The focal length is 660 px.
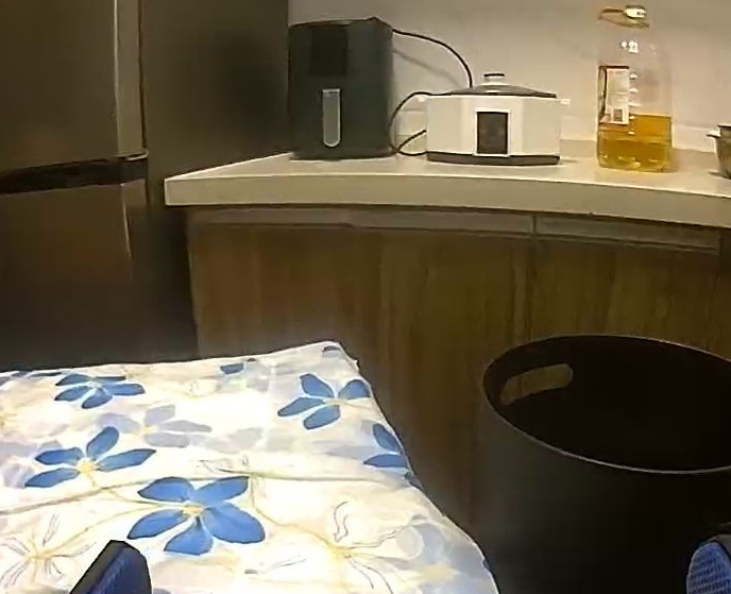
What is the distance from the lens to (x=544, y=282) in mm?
995

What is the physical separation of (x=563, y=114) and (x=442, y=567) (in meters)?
1.268

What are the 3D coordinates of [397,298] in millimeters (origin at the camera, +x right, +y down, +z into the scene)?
(53, 1, 1075)

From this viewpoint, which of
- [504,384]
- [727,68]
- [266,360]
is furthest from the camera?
[727,68]

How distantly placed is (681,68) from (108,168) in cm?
121.2

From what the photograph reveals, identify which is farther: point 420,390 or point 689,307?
point 420,390

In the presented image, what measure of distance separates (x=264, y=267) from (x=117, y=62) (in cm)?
43.6

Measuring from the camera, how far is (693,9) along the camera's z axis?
49.95 inches

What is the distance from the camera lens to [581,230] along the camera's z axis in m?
0.958

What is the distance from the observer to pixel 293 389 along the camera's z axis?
63.9 centimetres

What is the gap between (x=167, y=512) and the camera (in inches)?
16.11

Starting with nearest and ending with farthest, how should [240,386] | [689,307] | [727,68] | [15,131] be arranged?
1. [240,386]
2. [689,307]
3. [15,131]
4. [727,68]

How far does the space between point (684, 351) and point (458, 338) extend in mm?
580

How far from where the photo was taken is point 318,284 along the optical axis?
3.642ft

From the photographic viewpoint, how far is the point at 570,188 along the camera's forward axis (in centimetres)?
93.0

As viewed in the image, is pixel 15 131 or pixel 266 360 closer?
pixel 266 360

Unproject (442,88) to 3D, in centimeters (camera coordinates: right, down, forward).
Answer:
(17.3, -49.2, 148.5)

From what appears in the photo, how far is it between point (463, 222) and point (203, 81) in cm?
59.8

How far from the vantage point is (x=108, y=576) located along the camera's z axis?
0.312 feet

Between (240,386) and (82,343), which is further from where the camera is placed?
(82,343)

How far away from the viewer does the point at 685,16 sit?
1.281 meters

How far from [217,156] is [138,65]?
1.003ft

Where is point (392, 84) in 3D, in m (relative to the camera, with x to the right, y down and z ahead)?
(0.054, -0.474, 1.409)
